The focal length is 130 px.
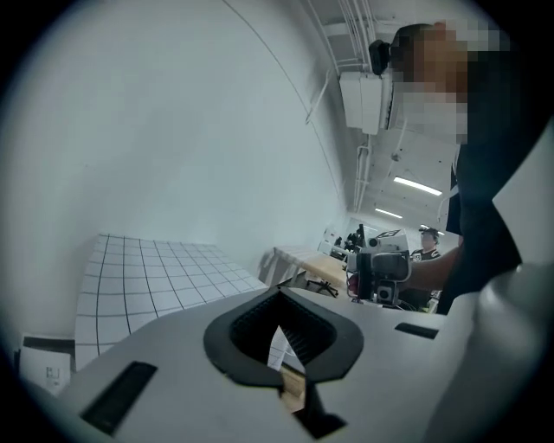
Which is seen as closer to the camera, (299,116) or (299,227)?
(299,116)

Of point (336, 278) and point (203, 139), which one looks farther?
point (336, 278)

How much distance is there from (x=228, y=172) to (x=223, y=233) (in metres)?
0.36

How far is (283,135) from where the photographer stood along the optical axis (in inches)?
34.90

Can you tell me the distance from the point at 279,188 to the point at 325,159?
0.96 m

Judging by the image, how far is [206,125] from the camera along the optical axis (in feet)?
1.61

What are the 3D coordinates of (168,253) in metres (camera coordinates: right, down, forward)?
(-0.416, 0.128, 0.415)

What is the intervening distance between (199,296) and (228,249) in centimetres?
53.5

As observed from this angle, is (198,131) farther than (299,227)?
No

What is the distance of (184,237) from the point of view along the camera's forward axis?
575mm

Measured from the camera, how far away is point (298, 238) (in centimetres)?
161.5

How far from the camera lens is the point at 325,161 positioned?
1.56 metres

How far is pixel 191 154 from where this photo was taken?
19.50 inches

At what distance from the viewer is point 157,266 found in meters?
0.32

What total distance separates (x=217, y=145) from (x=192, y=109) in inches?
8.32

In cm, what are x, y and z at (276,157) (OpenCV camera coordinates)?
(0.9, -47.1, 91.3)

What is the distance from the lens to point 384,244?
21.6 centimetres

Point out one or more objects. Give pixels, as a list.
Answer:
- tablecloth (156, 278)
